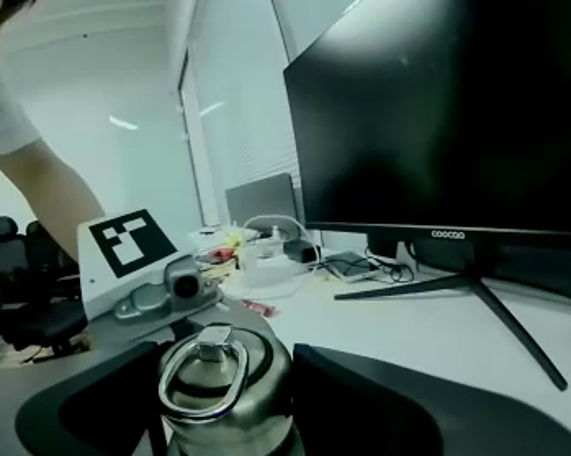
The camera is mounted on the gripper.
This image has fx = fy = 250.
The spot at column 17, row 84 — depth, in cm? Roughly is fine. 159 centimetres.
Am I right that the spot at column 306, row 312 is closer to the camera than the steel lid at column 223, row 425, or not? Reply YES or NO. NO.
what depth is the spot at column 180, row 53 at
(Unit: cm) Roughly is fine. 183 centimetres.
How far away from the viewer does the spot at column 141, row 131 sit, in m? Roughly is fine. 2.34 metres.
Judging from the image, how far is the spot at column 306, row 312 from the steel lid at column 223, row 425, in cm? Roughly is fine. 32 centimetres.
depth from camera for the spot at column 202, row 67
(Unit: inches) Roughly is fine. 59 inches.
